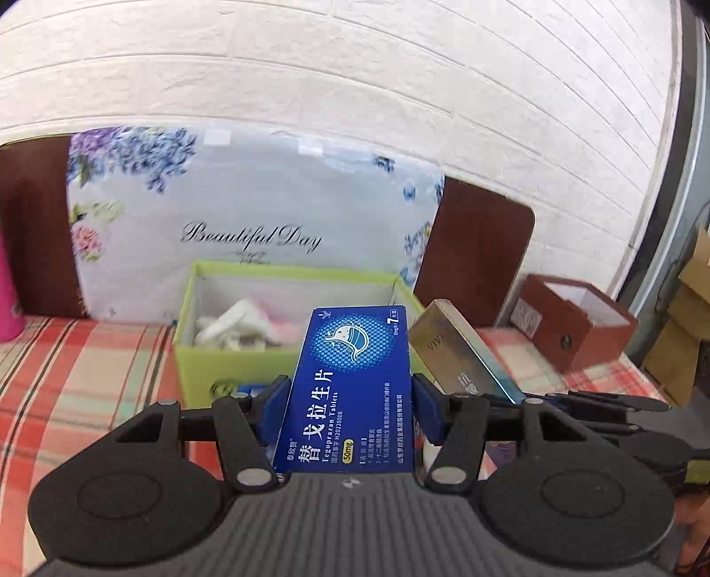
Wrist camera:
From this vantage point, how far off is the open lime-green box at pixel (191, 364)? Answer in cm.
Approximately 26.4 centimeters

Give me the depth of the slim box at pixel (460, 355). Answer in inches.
Approximately 8.3 inches

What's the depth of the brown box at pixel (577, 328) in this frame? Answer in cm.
Approximately 46.5 centimeters

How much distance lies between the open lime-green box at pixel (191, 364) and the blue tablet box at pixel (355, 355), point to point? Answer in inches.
Approximately 7.4 inches

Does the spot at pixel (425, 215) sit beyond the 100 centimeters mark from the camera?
Nope

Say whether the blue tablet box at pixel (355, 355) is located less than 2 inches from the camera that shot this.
Nope

